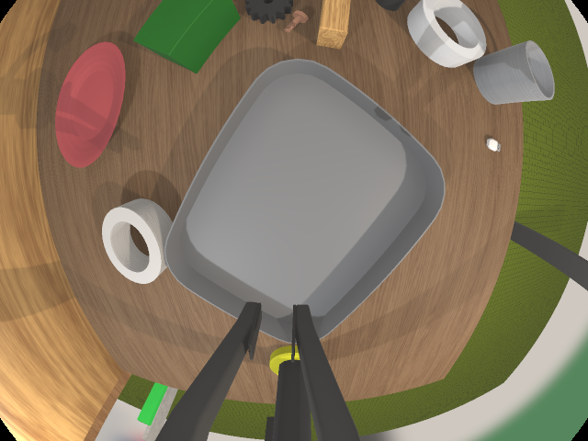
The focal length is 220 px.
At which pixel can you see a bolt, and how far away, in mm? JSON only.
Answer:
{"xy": [297, 20], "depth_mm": 183}

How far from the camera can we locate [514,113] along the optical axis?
0.21 metres

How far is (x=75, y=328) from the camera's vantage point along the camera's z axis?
0.32 meters

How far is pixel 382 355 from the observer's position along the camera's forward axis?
35.8 centimetres

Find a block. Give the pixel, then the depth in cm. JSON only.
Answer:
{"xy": [333, 23], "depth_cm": 15.9}

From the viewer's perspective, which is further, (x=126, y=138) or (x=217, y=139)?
(x=126, y=138)

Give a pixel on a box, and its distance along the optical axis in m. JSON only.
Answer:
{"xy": [187, 29], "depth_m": 0.141}

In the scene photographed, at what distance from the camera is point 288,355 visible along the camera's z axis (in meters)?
0.33

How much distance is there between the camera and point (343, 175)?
252 millimetres

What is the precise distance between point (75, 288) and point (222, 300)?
455 mm

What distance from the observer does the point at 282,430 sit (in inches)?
7.87

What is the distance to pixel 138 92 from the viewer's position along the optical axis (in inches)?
8.61

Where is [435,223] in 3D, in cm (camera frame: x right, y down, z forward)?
(20.4, 0.5, 27.1)

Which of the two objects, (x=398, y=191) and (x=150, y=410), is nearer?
(x=398, y=191)

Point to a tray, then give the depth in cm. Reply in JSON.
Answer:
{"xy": [303, 201], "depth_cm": 26.3}

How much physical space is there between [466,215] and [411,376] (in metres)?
0.41

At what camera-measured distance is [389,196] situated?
258 millimetres

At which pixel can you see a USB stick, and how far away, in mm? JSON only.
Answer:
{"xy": [493, 144], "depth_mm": 221}

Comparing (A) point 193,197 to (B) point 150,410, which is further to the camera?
(B) point 150,410

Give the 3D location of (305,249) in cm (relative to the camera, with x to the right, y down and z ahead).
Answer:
(1.5, 3.7, 28.2)

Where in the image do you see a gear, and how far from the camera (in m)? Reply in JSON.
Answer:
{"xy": [268, 9], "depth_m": 0.174}

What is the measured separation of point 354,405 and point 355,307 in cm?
270.1

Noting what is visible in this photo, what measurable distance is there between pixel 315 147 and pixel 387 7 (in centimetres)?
23.1
